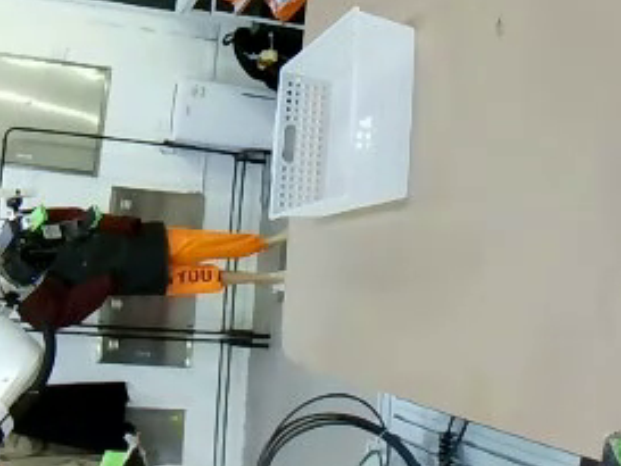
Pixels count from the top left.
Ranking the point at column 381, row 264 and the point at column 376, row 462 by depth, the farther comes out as the point at column 376, row 462.
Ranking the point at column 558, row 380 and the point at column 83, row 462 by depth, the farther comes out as the point at column 83, row 462.
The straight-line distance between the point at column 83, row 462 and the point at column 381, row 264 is 340.6 cm.
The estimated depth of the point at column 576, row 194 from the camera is 59.6 cm.
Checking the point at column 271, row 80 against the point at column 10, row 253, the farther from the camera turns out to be the point at column 271, row 80.
